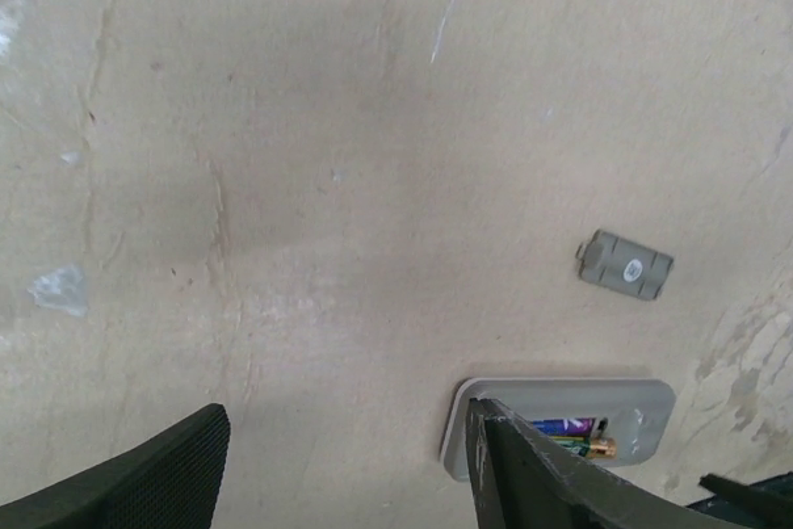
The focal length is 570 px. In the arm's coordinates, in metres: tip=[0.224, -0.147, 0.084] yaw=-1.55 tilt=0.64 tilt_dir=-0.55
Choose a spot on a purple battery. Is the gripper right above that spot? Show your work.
Purple battery: at (570, 424)
Going straight down, the gripper lands at: (287, 322)
Gap right in the picture ≈ 0.130 m
Gap up in the picture ≈ -0.062 m
Picture right, in the arm's axes = (cos(yaw), sin(yaw)) = (cos(-1.55), sin(-1.55)) = (0.021, -1.000)
Picture up, in the arm's axes = (-sin(yaw), cos(yaw)) = (1.000, 0.021)
Move = gap right × picture right + gap up × picture up = 0.130 × (0.021, -1.000) + (-0.062) × (1.000, 0.021) = (-0.059, -0.131) m
Goal = tip + move = (0.224, -0.147) + (-0.059, -0.131) = (0.165, -0.278) m
Distance to move = √((-0.059)² + (-0.131)²) = 0.144 m
Lined up (within 0.02 m)? 0.144 ≥ 0.02, so no
